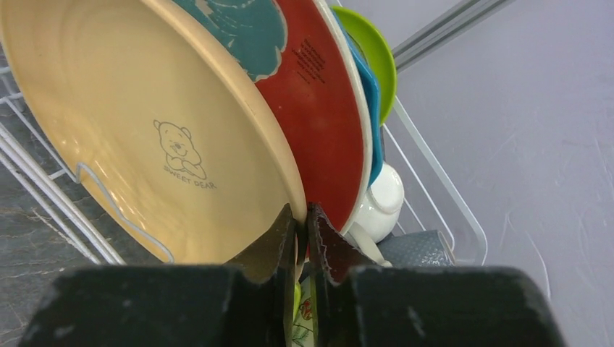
need to line the fingers up with the lime-green plate @ 367,37, which way, left or right? -> That's right.
Distance from the jaw tips to the blue plate @ 367,76 along the approach axis, in millimeters? A rough figure will do. -> Roughly 60 mm ahead of the tips.
Relative to the gripper, is the blue plate @ 367,76 on the left? (Y/N) -> N
